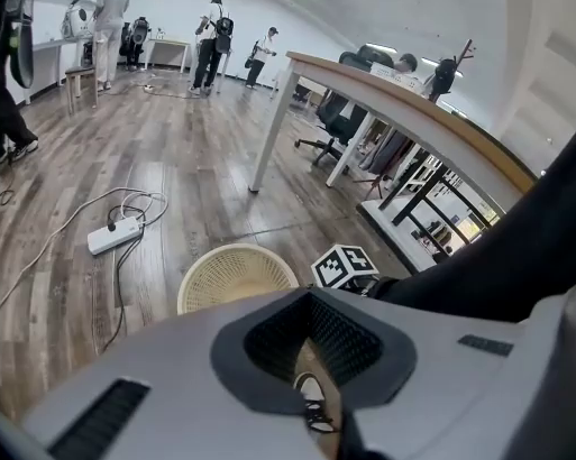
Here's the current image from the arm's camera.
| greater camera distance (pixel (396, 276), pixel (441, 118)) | pixel (396, 276) |
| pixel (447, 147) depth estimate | 227mm |
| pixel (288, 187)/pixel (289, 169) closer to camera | pixel (288, 187) |
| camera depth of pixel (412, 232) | 1275mm |
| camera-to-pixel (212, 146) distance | 1191mm |
